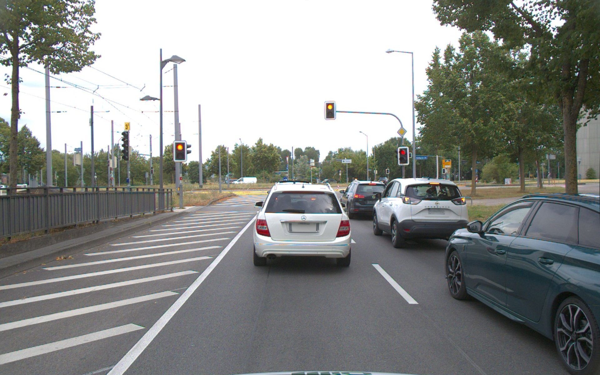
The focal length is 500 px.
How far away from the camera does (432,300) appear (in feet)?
21.8

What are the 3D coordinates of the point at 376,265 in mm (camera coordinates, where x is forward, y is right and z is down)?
(9170, 1303, 1409)

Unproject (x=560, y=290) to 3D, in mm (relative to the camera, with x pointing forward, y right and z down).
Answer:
(4400, 2232, 883)

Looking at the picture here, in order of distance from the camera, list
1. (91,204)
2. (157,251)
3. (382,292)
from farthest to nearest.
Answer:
1. (91,204)
2. (157,251)
3. (382,292)

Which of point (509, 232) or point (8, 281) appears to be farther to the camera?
point (8, 281)

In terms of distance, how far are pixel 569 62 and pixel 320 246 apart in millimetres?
6742

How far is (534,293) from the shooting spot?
4.88 meters

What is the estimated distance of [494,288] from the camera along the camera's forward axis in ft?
19.0

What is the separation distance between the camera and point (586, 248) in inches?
167

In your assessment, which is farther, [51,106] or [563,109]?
[51,106]

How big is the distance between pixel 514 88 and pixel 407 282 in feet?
22.6

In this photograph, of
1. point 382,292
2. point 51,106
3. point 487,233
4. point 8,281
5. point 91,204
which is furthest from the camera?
point 51,106

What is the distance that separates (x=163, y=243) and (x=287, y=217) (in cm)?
495

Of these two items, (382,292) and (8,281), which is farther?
(8,281)

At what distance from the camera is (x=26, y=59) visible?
10380 millimetres

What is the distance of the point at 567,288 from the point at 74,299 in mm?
5698

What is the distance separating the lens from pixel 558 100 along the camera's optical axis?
36.8 feet

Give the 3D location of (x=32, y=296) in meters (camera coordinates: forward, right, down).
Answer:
(6.69, -3.61, 1.41)

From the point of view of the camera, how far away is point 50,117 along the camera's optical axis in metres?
33.2

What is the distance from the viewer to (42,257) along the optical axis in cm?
894

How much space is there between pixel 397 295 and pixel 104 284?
4.27m

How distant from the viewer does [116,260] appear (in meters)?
9.59

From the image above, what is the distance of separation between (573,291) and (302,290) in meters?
3.92
